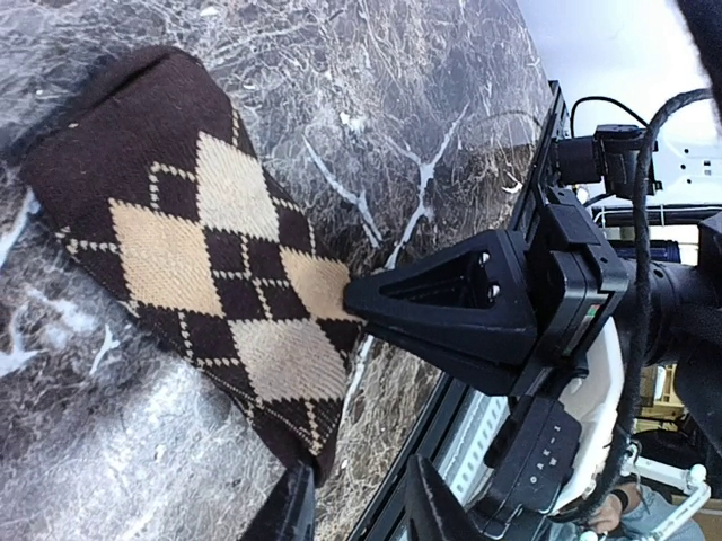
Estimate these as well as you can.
Which is farther out, the surface at (300, 80) or the surface at (428, 15)?

The surface at (428, 15).

Estimate the camera's range to the surface at (429, 354). [m] Roughly is fine.

About 0.16 m.

The surface at (406, 383) further away than the surface at (326, 196)?

Yes.

Is distance camera to the surface at (316, 116) smaller than 0.31 m?

Yes.

What's the depth of the surface at (55, 416) in this frame, in m? Roughly is fine.

About 0.10 m.

For the log: distance between the surface at (429, 354) and the surface at (300, 80), in m? Roughly is fine.

About 0.14 m.

